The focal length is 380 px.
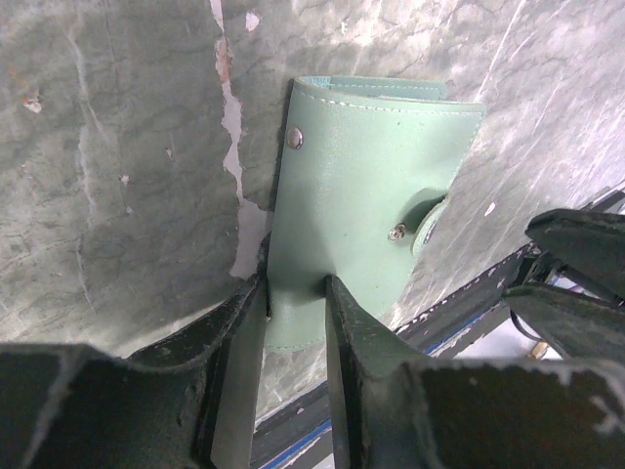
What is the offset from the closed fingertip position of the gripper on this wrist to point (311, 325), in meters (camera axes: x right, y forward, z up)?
(-0.001, 0.008, -0.018)

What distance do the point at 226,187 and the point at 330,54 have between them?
0.169ft

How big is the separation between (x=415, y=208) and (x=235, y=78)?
0.081 metres

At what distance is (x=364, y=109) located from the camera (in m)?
0.107

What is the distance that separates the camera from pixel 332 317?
118 millimetres

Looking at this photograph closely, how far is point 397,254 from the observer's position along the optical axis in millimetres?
161

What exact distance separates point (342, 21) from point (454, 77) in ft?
0.218

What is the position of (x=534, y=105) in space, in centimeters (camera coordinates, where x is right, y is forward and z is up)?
(12.3, 20.9, 7.3)

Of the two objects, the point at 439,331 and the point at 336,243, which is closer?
the point at 336,243

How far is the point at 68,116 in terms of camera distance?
85mm

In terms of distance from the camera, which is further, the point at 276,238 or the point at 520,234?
the point at 520,234

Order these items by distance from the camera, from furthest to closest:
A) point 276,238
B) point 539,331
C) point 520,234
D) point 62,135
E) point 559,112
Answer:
point 520,234 > point 559,112 > point 276,238 > point 539,331 > point 62,135

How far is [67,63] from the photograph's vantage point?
79 mm

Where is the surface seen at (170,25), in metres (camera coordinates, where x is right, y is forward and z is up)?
(-0.032, 0.087, 0.048)

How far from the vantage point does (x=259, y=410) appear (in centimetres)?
21.0

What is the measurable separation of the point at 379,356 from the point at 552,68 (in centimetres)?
19.9

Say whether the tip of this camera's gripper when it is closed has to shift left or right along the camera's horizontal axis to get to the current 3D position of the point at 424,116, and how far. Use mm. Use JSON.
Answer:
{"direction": "right", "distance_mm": 34}

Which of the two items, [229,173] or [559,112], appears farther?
[559,112]

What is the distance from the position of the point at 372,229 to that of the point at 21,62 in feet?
0.352

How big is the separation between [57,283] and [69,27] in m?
0.065

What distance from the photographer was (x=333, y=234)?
13.2cm

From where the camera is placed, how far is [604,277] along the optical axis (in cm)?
12.2

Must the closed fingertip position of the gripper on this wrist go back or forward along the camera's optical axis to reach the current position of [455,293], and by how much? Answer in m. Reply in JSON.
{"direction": "forward", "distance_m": 0.144}

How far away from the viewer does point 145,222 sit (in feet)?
0.359

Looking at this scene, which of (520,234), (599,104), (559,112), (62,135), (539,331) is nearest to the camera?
(62,135)

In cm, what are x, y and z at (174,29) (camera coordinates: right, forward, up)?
(-3.2, 8.8, 4.8)

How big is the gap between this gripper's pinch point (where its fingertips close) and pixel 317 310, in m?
0.011
